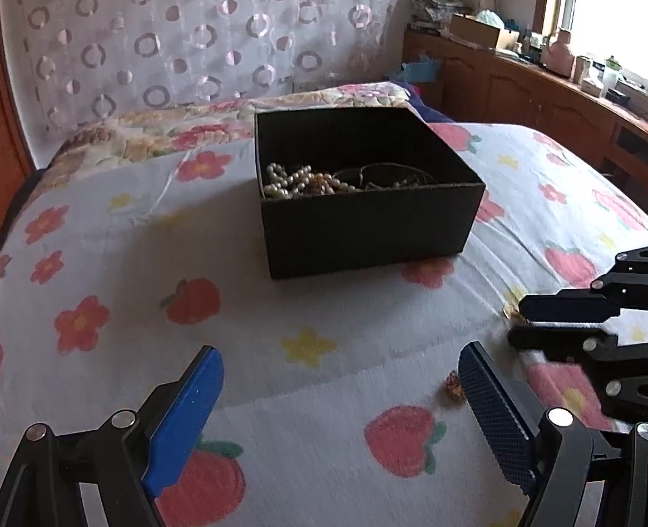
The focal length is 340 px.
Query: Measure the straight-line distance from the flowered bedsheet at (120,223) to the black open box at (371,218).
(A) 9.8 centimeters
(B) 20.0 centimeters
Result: B
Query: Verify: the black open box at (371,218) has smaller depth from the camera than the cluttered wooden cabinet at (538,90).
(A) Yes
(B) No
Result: A
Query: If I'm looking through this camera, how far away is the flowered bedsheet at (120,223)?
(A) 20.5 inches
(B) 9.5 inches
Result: B
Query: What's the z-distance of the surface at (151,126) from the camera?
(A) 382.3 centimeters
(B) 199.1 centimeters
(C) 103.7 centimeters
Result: C
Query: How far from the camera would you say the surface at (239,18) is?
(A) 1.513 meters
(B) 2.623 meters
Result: A
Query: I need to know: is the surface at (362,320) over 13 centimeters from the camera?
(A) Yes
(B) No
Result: A
